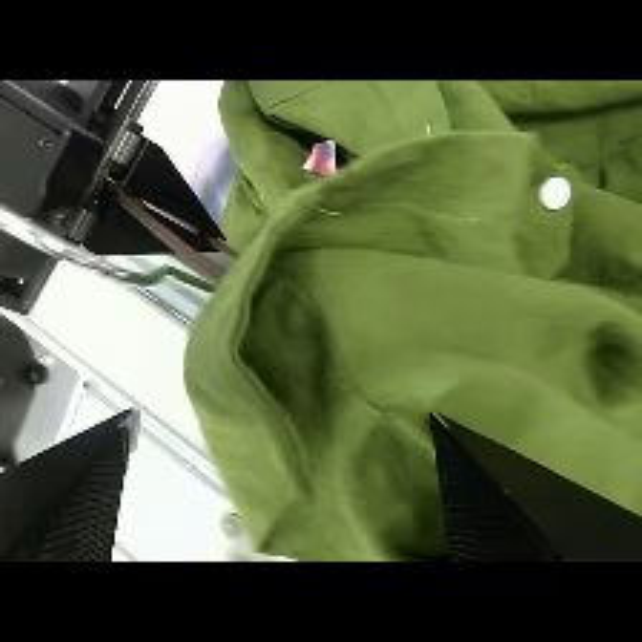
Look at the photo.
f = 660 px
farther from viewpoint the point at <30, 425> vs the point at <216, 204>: The point at <30, 425>
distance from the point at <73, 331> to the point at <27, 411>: 0.09 meters
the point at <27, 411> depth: 0.61 meters
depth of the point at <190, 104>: 0.47 meters
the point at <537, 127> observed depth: 0.37 meters
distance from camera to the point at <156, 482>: 0.56 meters
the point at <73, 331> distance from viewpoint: 0.58 meters
